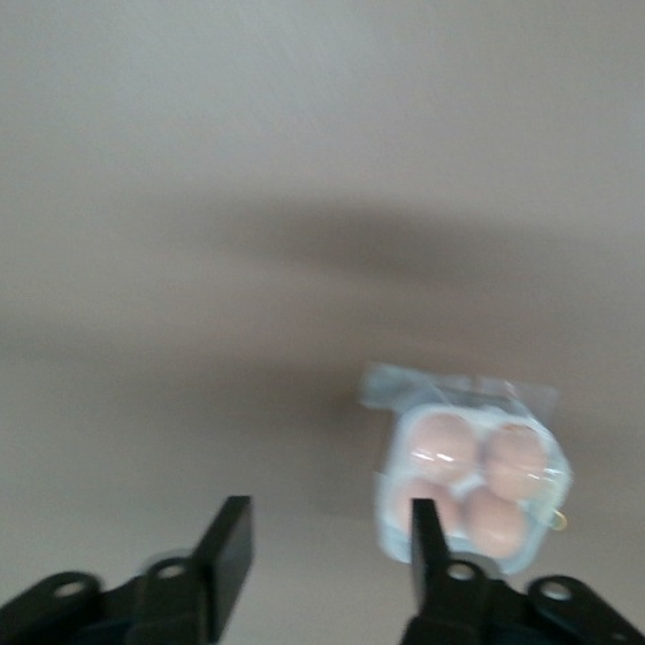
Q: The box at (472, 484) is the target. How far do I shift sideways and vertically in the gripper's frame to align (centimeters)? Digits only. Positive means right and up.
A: [+8.0, -5.2]
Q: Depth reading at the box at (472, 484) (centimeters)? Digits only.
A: 33.3
